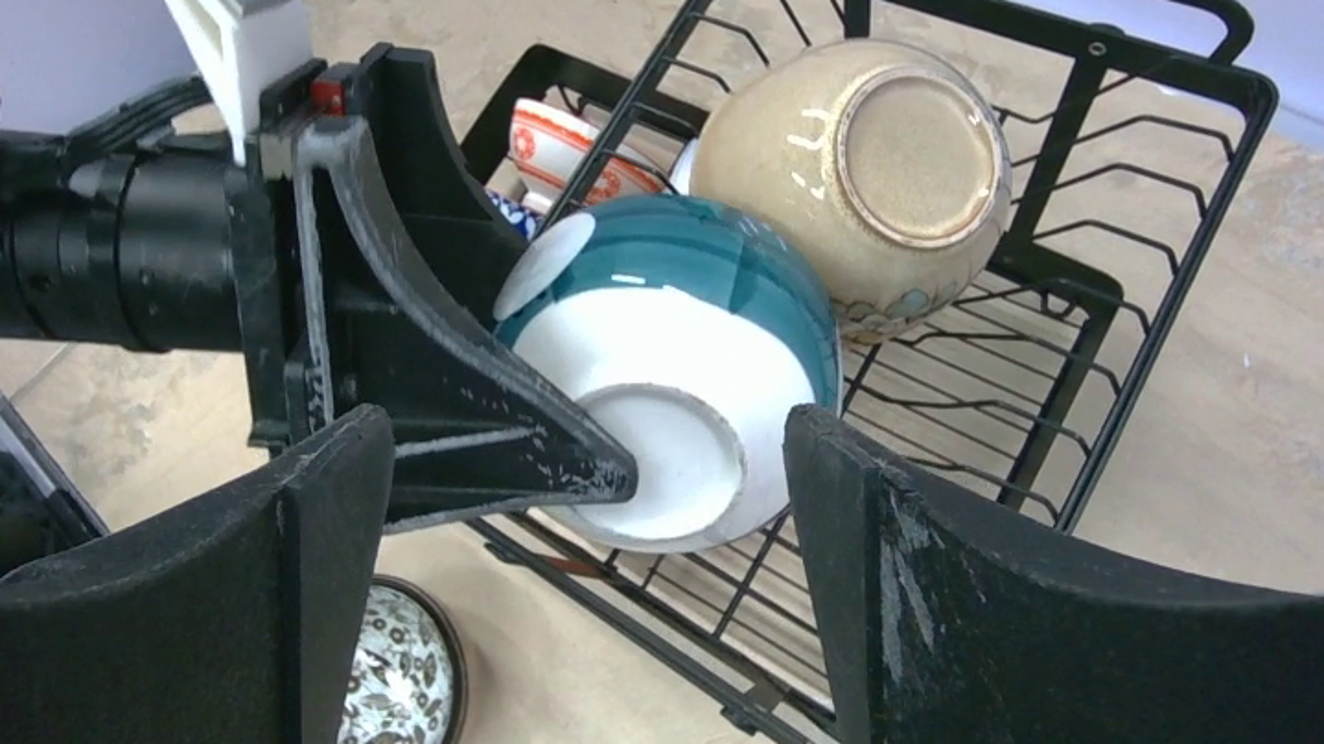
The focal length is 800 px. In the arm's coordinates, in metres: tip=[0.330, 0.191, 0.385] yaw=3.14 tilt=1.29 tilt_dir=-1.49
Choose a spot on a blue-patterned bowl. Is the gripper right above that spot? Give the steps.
Blue-patterned bowl: pixel (660, 304)
Spot straight below the gripper: (754, 586)
Offset right in the image ≈ 0.006 m (as if seen from straight overhead; perspective puts the point's pixel left of the landing spot)
Offset up in the image ≈ 0.043 m
Image right, in the arm's axes = (cos(yaw), sin(yaw)) = (cos(3.14), sin(3.14)) = (-1.000, 0.002)
Image up, in the arm's axes = (-sin(yaw), cos(yaw)) = (-0.002, -1.000)
Move = offset right × image right + offset up × image up = 0.006 × (-1.000, 0.002) + 0.043 × (-0.002, -1.000) = (-0.006, -0.043) m
Goal = tip + move = (0.330, 0.191) + (-0.006, -0.043) = (0.324, 0.148) m
Distance to move = √((-0.006)² + (-0.043)²) = 0.043 m
Lined up (within 0.02 m)? 0.043 ≥ 0.02, so no
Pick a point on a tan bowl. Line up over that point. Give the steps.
Tan bowl: pixel (849, 150)
Spot straight below the gripper: (754, 586)
Offset right in the image ≈ 0.060 m
Offset up in the image ≈ 0.104 m
Image right, in the arm's axes = (cos(yaw), sin(yaw)) = (cos(3.14), sin(3.14)) = (-1.000, 0.002)
Image up, in the arm's axes = (-sin(yaw), cos(yaw)) = (-0.002, -1.000)
Move = offset right × image right + offset up × image up = 0.060 × (-1.000, 0.002) + 0.104 × (-0.002, -1.000) = (-0.060, -0.104) m
Goal = tip + move = (0.330, 0.191) + (-0.060, -0.104) = (0.270, 0.087) m
Distance to move = √((-0.060)² + (-0.104)²) = 0.120 m
Lined up before the move (within 0.02 m)? 0.120 ≥ 0.02, so no
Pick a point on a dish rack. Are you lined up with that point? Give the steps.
Dish rack: pixel (997, 396)
Spot straight below the gripper: (754, 586)
Offset right in the image ≈ 0.153 m
Offset up in the image ≈ 0.107 m
Image right, in the arm's axes = (cos(yaw), sin(yaw)) = (cos(3.14), sin(3.14)) = (-1.000, 0.002)
Image up, in the arm's axes = (-sin(yaw), cos(yaw)) = (-0.002, -1.000)
Move = offset right × image right + offset up × image up = 0.153 × (-1.000, 0.002) + 0.107 × (-0.002, -1.000) = (-0.153, -0.107) m
Goal = tip + move = (0.330, 0.191) + (-0.153, -0.107) = (0.177, 0.084) m
Distance to move = √((-0.153)² + (-0.107)²) = 0.187 m
Lined up (within 0.02 m)? 0.187 ≥ 0.02, so no
